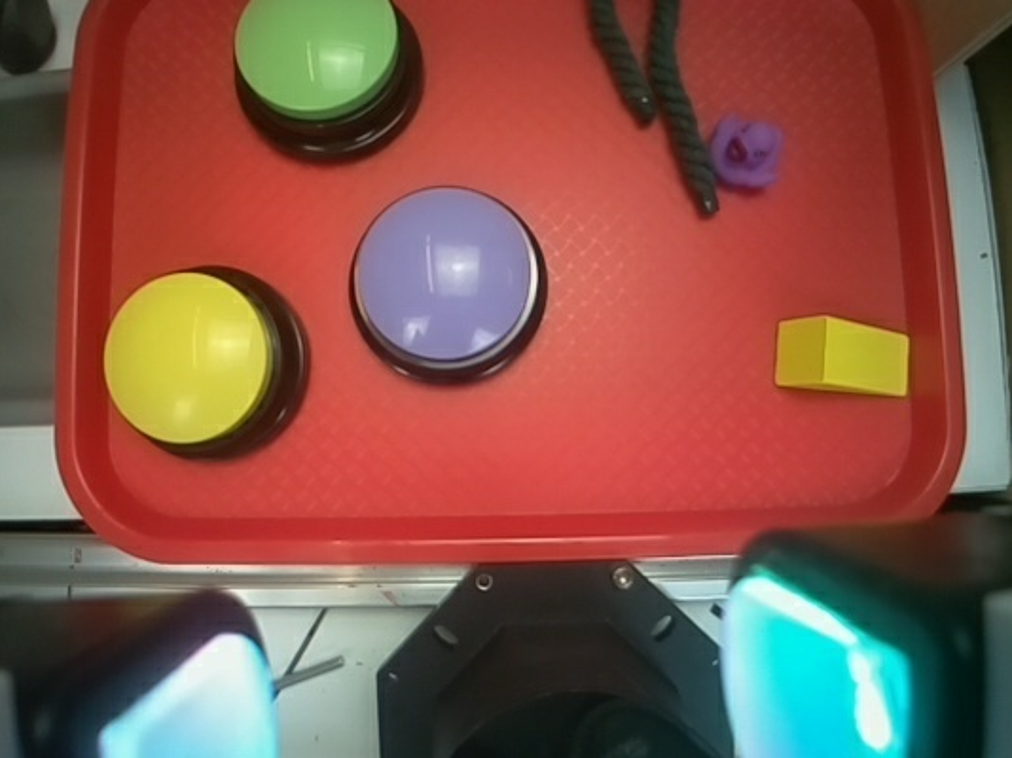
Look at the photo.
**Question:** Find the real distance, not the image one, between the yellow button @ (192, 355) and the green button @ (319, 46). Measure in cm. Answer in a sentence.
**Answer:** Between the yellow button @ (192, 355) and the green button @ (319, 46), the distance is 14.1 centimetres.

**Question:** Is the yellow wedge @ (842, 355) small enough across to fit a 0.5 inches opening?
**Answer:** No.

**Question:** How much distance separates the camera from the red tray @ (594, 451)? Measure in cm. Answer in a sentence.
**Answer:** The distance between the lens and the red tray @ (594, 451) is 29.0 centimetres.

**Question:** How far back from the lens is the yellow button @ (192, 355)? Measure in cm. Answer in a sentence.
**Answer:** Measured from the camera, the yellow button @ (192, 355) is 24.8 centimetres away.

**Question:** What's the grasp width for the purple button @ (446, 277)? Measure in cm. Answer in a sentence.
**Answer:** The true width of the purple button @ (446, 277) is 7.7 centimetres.

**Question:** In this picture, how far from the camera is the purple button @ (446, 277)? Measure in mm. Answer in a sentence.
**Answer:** In this image, the depth of the purple button @ (446, 277) is roughly 258 millimetres.

